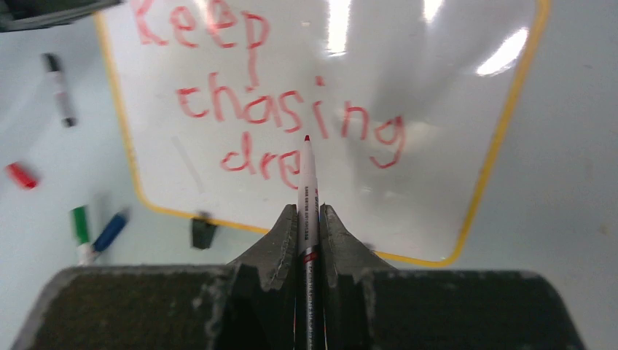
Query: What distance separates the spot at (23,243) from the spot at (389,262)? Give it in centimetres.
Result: The distance is about 38.2 centimetres.
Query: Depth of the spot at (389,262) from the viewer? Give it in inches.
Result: It's about 11.0 inches away.
